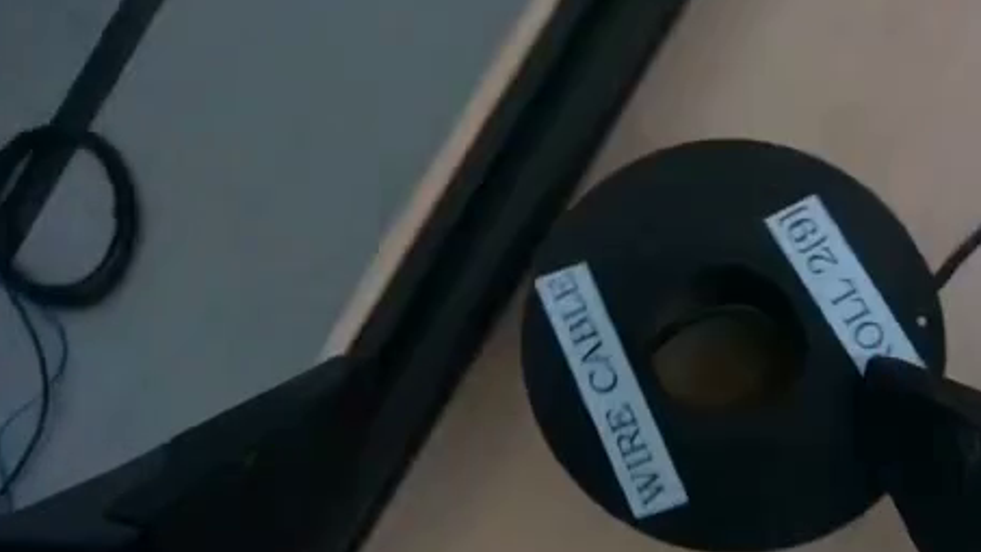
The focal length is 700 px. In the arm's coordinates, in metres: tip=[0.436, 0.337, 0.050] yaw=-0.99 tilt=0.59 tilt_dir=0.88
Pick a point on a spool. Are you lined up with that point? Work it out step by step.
Spool: pixel (728, 349)
Spot straight below the gripper: (624, 392)
Offset right in the image ≈ 0.018 m
Offset up in the image ≈ 0.007 m
Image right, in the arm's axes = (cos(yaw), sin(yaw)) = (cos(-0.99), sin(-0.99)) = (0.549, -0.836)
Image up, in the arm's axes = (-sin(yaw), cos(yaw)) = (0.836, 0.549)
Move = offset right × image right + offset up × image up = 0.018 × (0.549, -0.836) + 0.007 × (0.836, 0.549) = (0.016, -0.011) m
New position = tip + move = (0.436, 0.337) + (0.016, -0.011) = (0.452, 0.326) m
Length of the move = √(0.016² + (-0.011)²) = 0.019 m
Lined up (within 0.02 m)? 0.019 < 0.02, so yes
